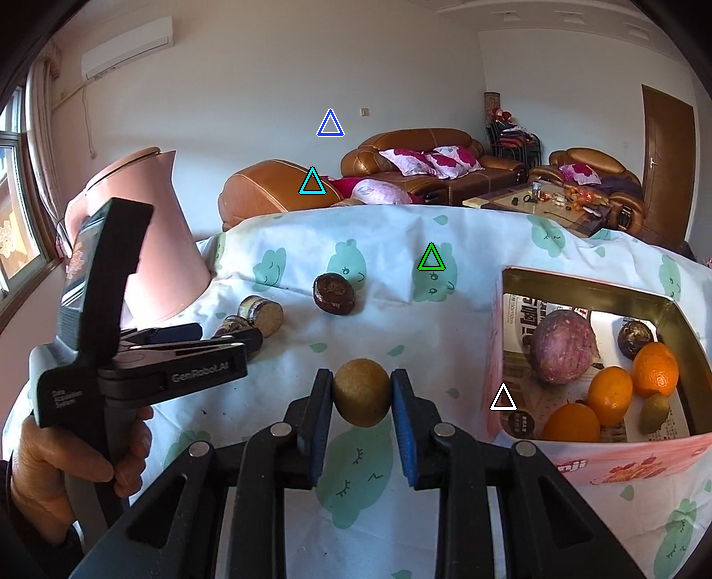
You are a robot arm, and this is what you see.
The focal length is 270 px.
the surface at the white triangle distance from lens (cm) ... 15.5
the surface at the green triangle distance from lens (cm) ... 24.9
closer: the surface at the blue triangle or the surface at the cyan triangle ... surface at the cyan triangle
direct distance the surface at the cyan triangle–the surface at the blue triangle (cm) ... 154.3
